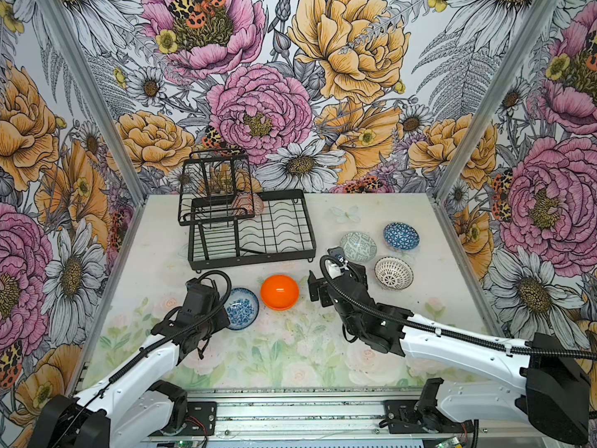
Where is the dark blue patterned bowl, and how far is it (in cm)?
(401, 236), 109.0 cm
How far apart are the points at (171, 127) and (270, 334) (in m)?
0.73
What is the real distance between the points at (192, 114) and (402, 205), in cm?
84.0
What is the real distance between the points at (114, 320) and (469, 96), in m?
1.26
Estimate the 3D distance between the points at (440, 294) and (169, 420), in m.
0.81
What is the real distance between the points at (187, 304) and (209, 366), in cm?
25.8
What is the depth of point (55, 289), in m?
0.80
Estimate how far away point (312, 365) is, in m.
0.83
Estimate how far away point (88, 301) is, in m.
0.94
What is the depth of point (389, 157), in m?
1.14
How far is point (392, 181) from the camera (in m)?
1.24
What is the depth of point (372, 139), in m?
1.09
